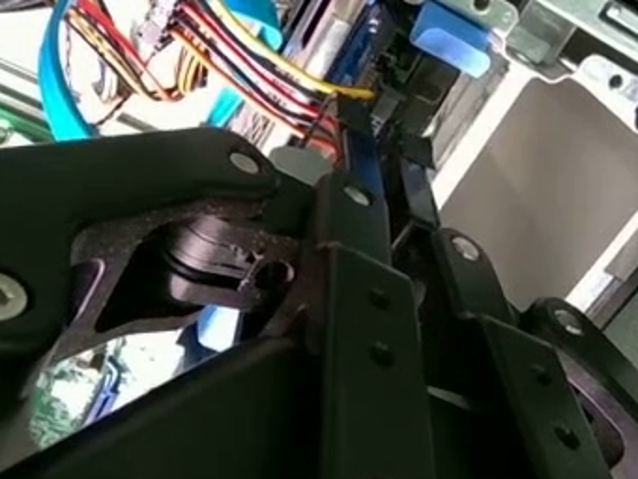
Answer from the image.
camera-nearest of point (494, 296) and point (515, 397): Point (515, 397).
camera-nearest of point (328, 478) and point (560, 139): Point (328, 478).
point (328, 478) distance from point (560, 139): 20.4 centimeters.
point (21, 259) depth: 7.4 centimeters.
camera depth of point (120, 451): 7.0 centimeters.
